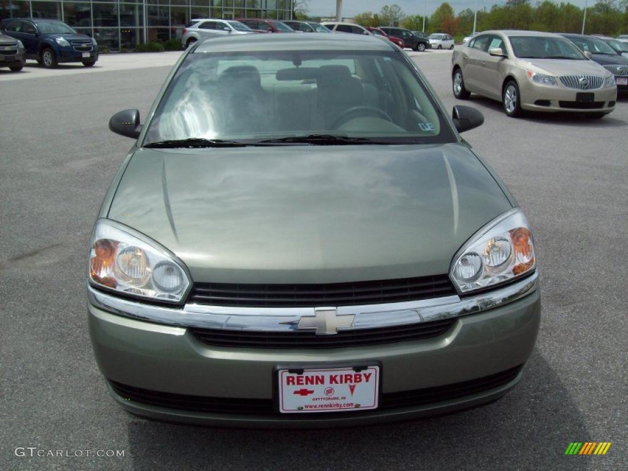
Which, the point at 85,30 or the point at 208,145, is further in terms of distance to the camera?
the point at 85,30

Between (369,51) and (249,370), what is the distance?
2482mm

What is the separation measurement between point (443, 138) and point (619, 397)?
1.50m

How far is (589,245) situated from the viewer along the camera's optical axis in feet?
17.4

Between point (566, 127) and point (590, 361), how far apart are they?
885 centimetres

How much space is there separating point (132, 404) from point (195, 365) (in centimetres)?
35

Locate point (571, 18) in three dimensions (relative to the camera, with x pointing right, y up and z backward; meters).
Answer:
(27.49, 23.18, -72.25)

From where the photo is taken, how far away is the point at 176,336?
229cm

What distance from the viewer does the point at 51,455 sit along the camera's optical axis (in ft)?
8.64

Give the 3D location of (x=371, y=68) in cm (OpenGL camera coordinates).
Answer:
(35, 100, -405)

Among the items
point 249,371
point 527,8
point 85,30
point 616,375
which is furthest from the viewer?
point 527,8

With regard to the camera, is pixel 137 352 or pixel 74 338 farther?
pixel 74 338

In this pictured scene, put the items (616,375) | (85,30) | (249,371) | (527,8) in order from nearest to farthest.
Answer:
(249,371)
(616,375)
(85,30)
(527,8)

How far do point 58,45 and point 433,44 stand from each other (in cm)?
3863

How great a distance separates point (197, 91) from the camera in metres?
3.71

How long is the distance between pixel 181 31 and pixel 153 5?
2.57 m

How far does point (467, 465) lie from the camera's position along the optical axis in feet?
8.46

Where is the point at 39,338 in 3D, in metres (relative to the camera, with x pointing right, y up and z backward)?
(-1.46, -0.55, -3.60)

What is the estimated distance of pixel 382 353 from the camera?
2275 mm

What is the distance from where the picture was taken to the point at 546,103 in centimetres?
1175

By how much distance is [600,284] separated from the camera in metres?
4.47

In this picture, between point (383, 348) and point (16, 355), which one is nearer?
point (383, 348)

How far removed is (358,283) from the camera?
2.33 m
